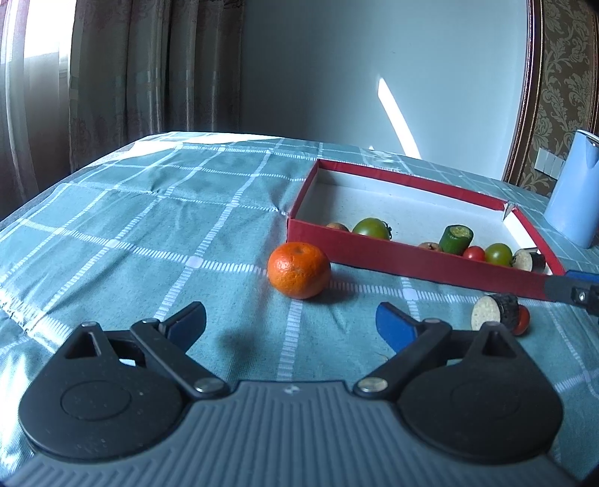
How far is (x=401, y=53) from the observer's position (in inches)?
34.08

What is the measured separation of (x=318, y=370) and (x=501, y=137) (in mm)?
1177

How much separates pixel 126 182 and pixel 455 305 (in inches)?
16.39

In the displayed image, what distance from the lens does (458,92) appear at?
843 millimetres

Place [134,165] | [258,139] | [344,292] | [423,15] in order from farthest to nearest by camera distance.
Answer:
[423,15] > [258,139] > [134,165] > [344,292]

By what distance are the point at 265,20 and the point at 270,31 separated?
0.208ft

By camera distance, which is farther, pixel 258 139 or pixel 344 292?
pixel 258 139

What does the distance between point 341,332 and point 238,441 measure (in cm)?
14.0

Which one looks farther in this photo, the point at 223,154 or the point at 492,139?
the point at 492,139

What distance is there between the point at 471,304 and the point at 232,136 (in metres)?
0.566

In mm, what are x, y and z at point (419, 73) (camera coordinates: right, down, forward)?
(504, -646, 875)

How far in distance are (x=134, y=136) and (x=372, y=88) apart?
0.906 meters

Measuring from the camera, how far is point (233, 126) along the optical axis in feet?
4.119

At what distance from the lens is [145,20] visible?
553 mm

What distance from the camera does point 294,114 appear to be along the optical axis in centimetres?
116.4

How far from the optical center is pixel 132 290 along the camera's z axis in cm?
18.3

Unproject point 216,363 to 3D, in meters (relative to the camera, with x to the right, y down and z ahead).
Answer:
(-0.043, 0.072, 0.144)

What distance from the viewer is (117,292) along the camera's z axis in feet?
0.581

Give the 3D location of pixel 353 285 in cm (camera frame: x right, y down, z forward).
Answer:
(4.9, 3.8, 21.5)

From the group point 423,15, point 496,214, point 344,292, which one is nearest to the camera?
point 344,292

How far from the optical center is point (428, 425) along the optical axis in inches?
1.73

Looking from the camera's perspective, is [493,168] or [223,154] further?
[493,168]

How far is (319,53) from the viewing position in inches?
38.90
